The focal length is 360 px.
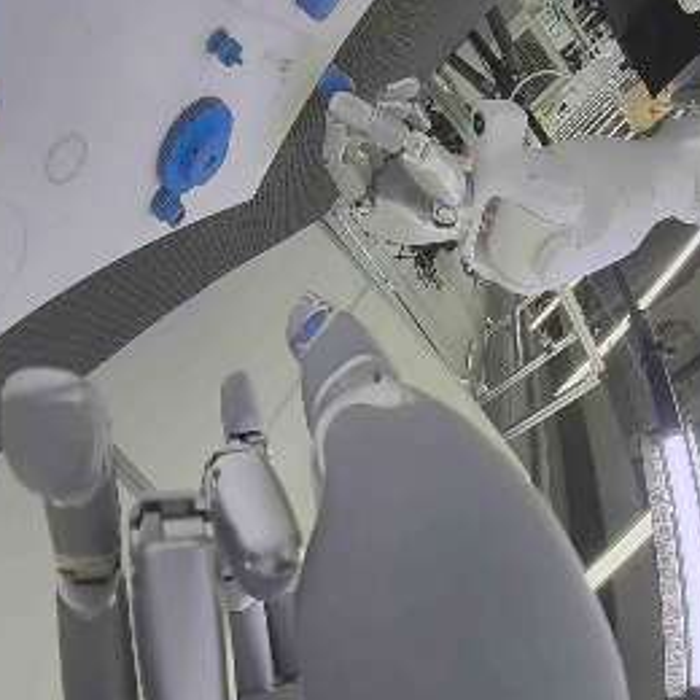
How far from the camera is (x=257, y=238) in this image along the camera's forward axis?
0.58 meters

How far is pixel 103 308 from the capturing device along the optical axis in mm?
302

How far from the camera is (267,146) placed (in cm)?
36.1

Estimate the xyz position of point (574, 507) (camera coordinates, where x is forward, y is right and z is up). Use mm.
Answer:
(2357, 1726, -865)

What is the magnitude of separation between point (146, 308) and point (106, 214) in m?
0.19

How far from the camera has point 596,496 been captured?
2.28m

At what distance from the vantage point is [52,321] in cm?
23.6

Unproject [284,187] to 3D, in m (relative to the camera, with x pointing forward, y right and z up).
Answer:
(0.510, -0.091, 0.188)

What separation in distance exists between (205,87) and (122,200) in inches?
3.20

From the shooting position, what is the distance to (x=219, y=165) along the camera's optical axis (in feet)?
0.87

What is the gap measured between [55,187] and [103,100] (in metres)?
0.04

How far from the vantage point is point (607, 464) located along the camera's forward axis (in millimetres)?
2347

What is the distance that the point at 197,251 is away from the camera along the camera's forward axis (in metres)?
0.41

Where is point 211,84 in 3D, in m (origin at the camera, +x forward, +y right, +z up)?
(0.221, -0.089, 0.147)

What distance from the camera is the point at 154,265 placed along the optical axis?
34.3 cm

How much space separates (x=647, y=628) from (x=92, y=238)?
275.4 cm
